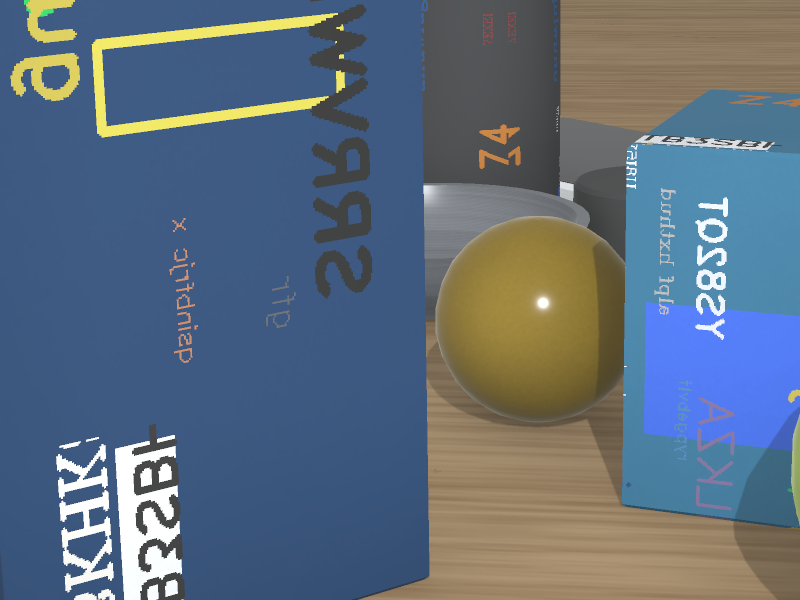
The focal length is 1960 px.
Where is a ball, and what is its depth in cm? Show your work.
Position in the image: (534, 319)
Endpoints: (530, 216), (530, 421)
Size in the image = 421 − 216 = 205 px
Actual size ≈ 4.2 cm
Distance = focal length × actual size / size in the image = 1960 × 4.2 / 205 = 40.2 cm
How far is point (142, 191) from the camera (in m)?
0.287
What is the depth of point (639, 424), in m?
0.359
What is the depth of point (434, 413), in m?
0.417
